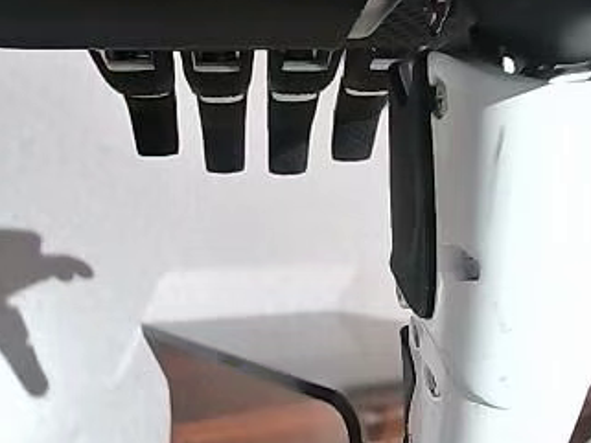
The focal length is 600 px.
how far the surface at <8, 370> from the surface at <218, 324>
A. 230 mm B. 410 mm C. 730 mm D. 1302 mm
A
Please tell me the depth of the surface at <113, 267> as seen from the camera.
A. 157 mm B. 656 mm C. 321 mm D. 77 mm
B
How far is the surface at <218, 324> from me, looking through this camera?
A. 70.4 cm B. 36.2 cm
A
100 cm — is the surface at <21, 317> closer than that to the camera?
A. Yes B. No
A
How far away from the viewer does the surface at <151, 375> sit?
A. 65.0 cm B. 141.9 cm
A
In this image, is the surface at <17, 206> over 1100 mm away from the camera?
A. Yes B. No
B
